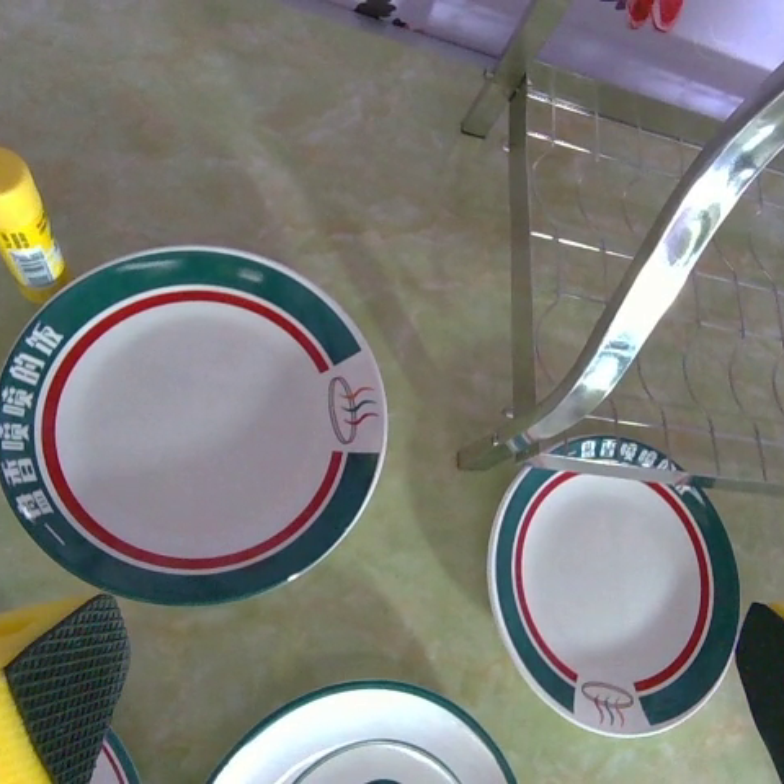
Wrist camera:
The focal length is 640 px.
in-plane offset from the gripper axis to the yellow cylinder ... Left: 188 millimeters, up: 2 millimeters.
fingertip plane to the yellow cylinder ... 211 millimeters.
